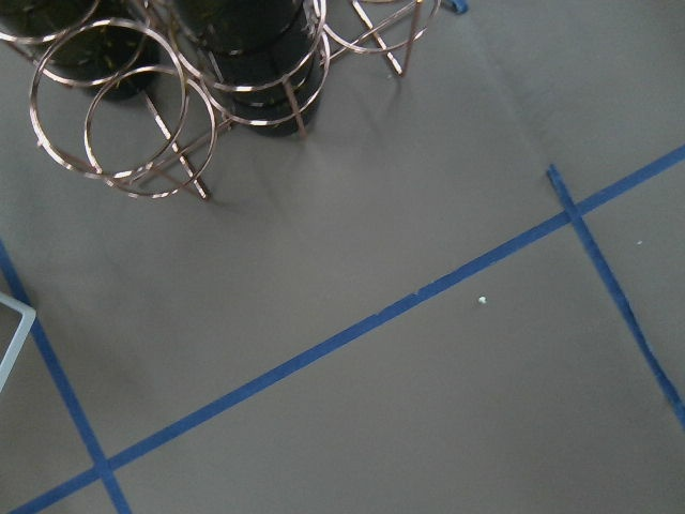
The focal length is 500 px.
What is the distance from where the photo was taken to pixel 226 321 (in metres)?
0.380

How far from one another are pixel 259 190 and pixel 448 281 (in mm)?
161

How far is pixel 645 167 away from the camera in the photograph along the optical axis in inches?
15.08

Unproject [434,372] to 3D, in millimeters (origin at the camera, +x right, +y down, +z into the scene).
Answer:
(69, 85, 377)

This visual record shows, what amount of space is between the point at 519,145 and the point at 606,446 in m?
0.237

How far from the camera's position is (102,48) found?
1.064ft

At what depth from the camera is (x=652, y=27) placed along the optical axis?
388 mm

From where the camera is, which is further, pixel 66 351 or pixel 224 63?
pixel 66 351

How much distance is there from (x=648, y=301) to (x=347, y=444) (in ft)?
0.830

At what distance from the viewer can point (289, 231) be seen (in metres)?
0.383

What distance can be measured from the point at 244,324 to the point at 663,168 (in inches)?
13.53

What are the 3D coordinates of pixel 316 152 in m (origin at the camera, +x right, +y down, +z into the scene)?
(-0.021, -0.083, 0.385)

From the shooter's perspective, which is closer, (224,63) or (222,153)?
(224,63)

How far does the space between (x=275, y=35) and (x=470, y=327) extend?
24.4 cm

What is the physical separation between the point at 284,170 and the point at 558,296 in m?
0.230

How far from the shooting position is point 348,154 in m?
0.385

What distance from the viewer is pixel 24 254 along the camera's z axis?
38.3cm

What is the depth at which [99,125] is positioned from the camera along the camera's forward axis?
15.23 inches

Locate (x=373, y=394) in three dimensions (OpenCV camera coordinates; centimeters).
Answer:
(2.3, 10.2, 37.6)

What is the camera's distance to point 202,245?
383 millimetres
